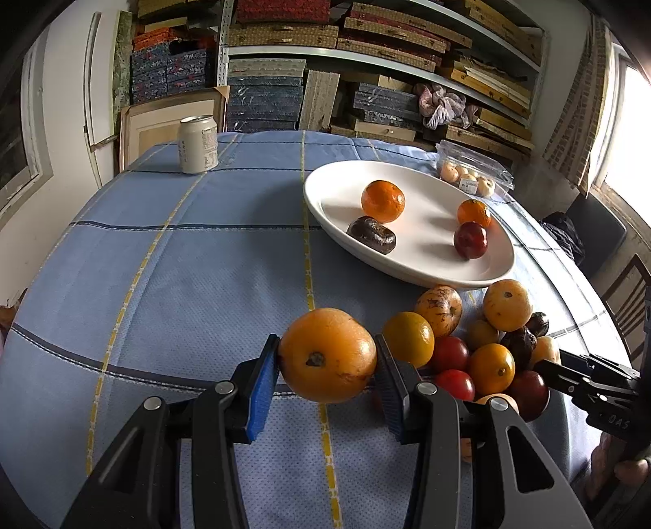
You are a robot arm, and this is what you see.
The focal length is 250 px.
- The orange at (328,354) and point (317,414): which one is nearer to the camera?
- the orange at (328,354)
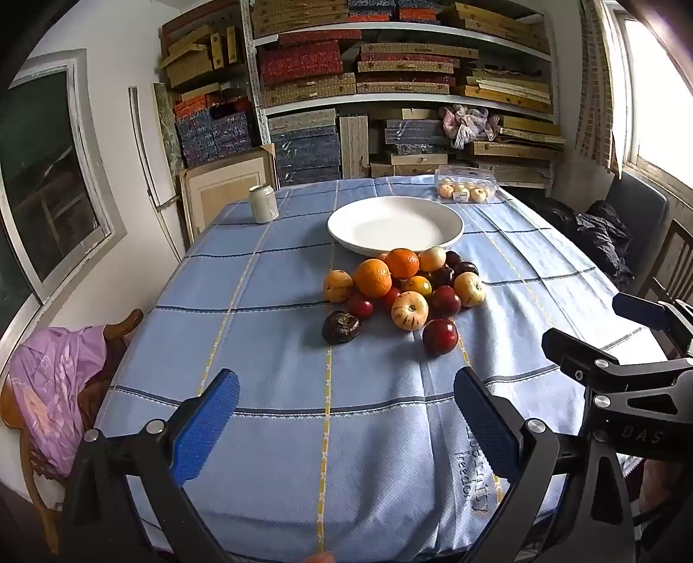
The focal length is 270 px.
- The empty white plate at (395,225) and point (156,283): which one is nearer to the camera?
- the empty white plate at (395,225)
